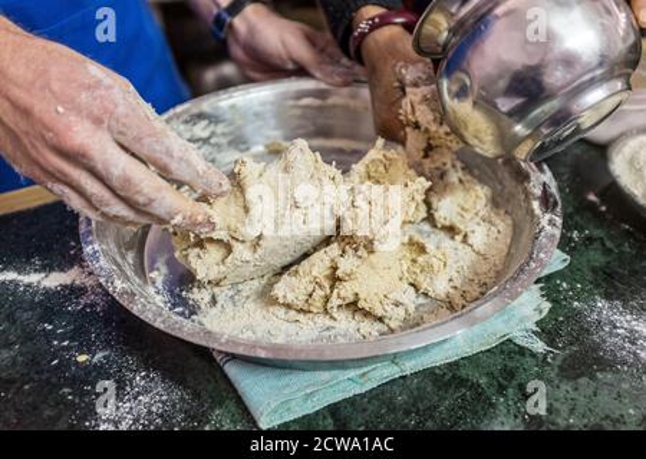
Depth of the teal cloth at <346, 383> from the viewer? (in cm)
about 72.0 cm

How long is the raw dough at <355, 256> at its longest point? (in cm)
about 24.1 cm

